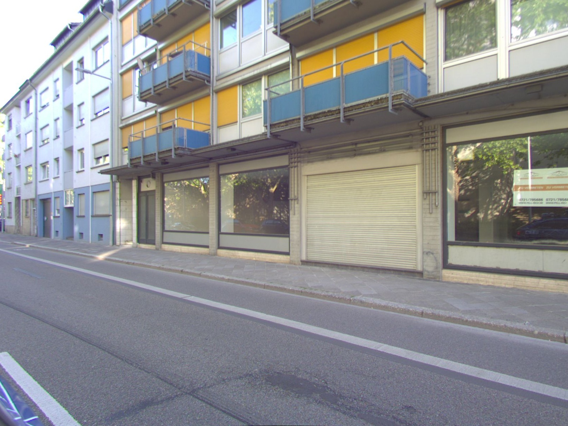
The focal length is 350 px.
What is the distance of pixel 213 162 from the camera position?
13.1 meters

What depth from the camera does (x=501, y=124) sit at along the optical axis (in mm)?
7092

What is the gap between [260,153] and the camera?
1138 cm

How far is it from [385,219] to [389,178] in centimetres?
99

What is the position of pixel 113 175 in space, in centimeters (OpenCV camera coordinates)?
(-855, -185, 1770)

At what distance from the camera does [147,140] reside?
13644mm

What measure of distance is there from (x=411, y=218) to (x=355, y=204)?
5.01 ft

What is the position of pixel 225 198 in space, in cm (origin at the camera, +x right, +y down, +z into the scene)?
(-221, -53, 1331)

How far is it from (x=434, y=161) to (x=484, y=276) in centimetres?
255

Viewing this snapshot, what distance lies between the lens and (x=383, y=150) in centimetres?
877

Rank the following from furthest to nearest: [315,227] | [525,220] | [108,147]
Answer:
[108,147], [525,220], [315,227]

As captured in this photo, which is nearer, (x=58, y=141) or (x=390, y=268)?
(x=390, y=268)

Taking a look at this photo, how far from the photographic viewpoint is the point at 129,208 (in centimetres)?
1878

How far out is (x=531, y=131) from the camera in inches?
266

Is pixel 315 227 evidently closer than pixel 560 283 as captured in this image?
No

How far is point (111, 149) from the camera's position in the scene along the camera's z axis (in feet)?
60.8

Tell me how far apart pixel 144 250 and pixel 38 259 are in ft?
13.4

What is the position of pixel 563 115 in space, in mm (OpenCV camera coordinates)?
(5083, -1729, 6439)

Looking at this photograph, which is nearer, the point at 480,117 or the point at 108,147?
the point at 480,117

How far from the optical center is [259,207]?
20.3 m

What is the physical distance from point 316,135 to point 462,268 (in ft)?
15.9

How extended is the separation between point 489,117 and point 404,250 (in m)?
3.29

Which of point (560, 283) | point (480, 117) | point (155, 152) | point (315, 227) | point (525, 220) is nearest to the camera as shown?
point (560, 283)
